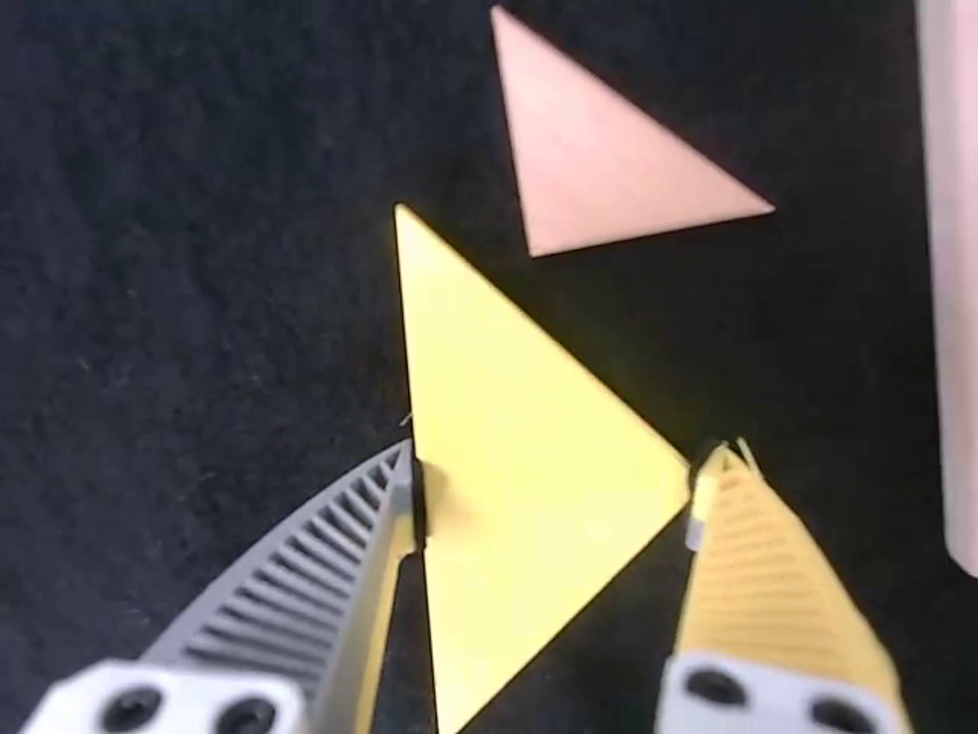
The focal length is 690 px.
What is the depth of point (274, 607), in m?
0.086
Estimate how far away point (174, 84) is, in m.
0.104
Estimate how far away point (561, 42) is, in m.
0.098
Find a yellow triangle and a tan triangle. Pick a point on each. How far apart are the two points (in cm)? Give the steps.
Yellow triangle: pixel (552, 482), depth ≈ 11.0 cm
Tan triangle: pixel (602, 175), depth ≈ 10.3 cm
Gap in the image plane ≈ 4.7 cm
Depth gap = 11.0 - 10.3 = 0.7 cm
Total distance = √(gap in the image plane² + depth gap²) = √(4.7² + 0.7²) = 4.8 cm
